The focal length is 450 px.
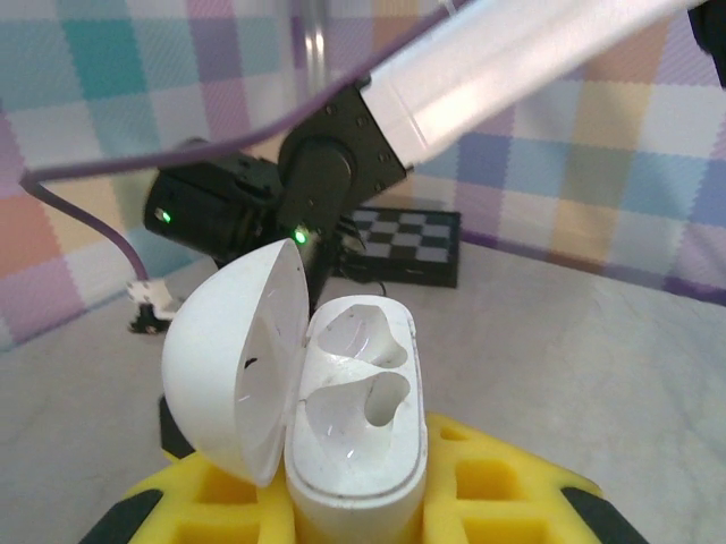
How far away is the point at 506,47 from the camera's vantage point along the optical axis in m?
0.215

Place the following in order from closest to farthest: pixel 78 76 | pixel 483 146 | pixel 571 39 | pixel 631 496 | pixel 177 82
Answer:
pixel 571 39, pixel 631 496, pixel 78 76, pixel 177 82, pixel 483 146

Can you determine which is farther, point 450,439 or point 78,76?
point 78,76

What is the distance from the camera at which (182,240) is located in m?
0.287

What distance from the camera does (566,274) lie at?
64.4 cm

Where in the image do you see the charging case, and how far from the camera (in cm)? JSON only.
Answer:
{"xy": [357, 438], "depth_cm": 6.4}

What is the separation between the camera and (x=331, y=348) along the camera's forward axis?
82mm

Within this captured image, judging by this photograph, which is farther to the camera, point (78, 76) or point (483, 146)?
point (483, 146)

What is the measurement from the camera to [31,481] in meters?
0.372

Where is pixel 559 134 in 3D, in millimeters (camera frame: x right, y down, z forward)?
(308, -211, 670)

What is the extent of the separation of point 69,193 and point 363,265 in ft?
1.285

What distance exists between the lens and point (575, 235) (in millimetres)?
716

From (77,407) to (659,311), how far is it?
2.236 feet

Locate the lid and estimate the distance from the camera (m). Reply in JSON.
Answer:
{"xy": [233, 374], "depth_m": 0.054}

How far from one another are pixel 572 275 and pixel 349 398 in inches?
25.78

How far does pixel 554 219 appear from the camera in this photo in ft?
2.384

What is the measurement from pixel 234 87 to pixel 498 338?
0.568 m

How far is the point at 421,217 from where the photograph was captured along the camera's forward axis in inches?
29.21

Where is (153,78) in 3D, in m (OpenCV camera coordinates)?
(-0.282, -0.271, 0.613)
